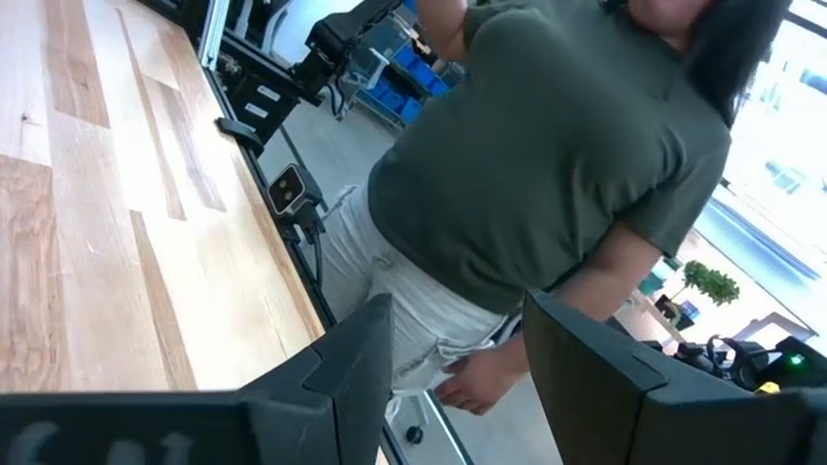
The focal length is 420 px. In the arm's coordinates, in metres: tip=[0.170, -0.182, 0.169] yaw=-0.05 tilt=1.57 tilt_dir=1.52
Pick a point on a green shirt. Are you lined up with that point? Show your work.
Green shirt: pixel (573, 142)
Spot straight below the gripper: below the picture
Offset right in the picture ≈ 0.134 m
Offset up in the picture ≈ 0.411 m
Picture right, in the arm's axes = (cos(yaw), sin(yaw)) = (cos(-0.05), sin(-0.05)) = (0.999, -0.050)
Picture up, in the arm's axes = (-sin(yaw), cos(yaw)) = (0.050, 0.999)
Move = offset right × picture right + offset up × picture up = 0.134 × (0.999, -0.050) + 0.411 × (0.050, 0.999) = (0.154, 0.404) m
New position = tip + move = (0.170, -0.182) + (0.154, 0.404) = (0.324, 0.222) m
Length of the move = √(0.154² + 0.404²) = 0.432 m
Lined up (within 0.02 m)? 0.432 ≥ 0.02, so no
